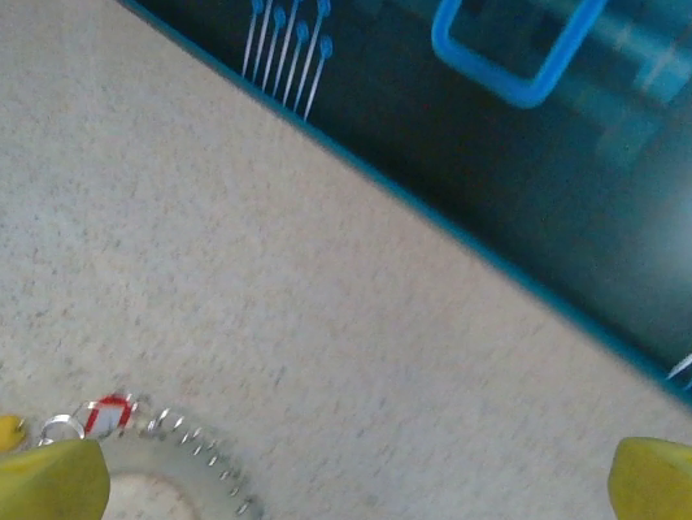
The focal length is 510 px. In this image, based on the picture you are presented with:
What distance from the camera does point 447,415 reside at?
0.387 metres

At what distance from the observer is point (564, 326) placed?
0.503m

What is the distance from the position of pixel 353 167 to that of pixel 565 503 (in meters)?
0.404

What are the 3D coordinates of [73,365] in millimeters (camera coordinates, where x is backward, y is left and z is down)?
(-327, 177, 69)

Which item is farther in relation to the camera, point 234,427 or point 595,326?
point 595,326

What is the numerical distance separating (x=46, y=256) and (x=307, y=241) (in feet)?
0.697

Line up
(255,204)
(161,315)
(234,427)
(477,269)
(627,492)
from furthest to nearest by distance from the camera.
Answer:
(477,269) → (255,204) → (161,315) → (234,427) → (627,492)

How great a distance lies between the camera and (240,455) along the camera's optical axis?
319mm

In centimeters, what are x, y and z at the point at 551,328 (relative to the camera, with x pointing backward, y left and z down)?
(-49.7, -20.3, 6.7)

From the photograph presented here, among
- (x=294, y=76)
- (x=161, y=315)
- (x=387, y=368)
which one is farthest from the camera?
(x=294, y=76)

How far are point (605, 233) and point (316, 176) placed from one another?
0.978 ft

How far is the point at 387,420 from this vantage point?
14.49 inches

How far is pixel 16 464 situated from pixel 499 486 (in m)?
0.347

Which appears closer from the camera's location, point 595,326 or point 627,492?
point 627,492

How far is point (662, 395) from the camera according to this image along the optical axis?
0.477 m

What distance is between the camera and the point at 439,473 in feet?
1.151

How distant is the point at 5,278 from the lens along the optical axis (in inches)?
14.04

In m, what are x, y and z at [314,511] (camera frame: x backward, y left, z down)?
(-0.308, 0.019, 0.155)

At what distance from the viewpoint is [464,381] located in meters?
0.415

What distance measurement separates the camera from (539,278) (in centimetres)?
54.9

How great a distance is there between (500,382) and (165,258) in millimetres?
297

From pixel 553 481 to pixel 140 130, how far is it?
1.614 feet

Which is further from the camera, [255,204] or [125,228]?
[255,204]
